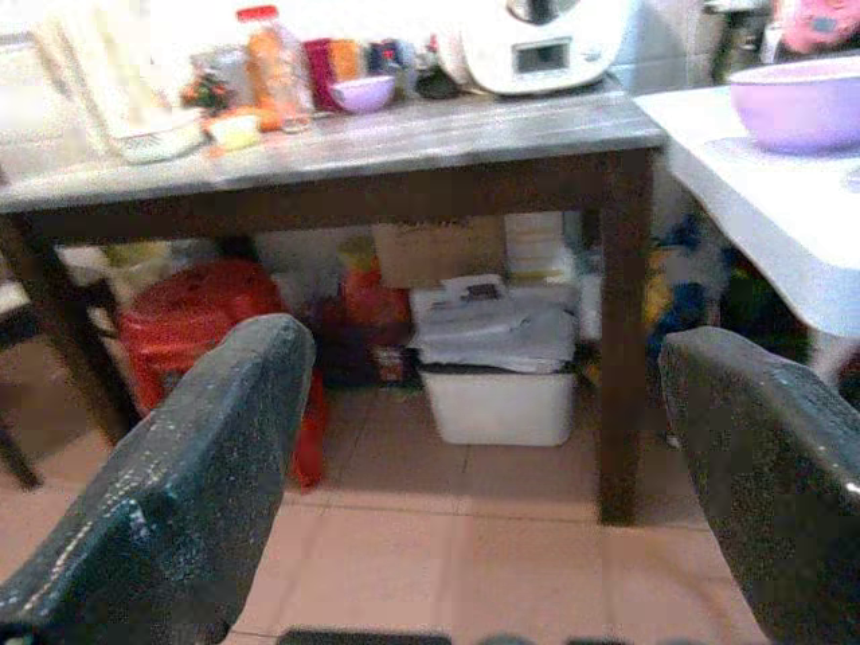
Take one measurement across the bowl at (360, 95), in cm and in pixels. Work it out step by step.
Physical size ≈ 12.2 cm
Endpoints: (334, 99), (393, 91)
Apparent size = √((393 - 334)² + (99 - 91)²) = 60 px
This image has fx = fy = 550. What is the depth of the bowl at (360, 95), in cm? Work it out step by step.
Depth = focal length × physical size / apparent size = 550 × 12.2 / 60 = 111.8 cm
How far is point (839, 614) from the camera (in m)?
0.062
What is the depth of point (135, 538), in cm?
5.6
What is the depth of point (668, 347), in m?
0.103
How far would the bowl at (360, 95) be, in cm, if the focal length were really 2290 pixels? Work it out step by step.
Depth = focal length × physical size / apparent size = 2290 × 12.2 / 60 = 465.6 cm
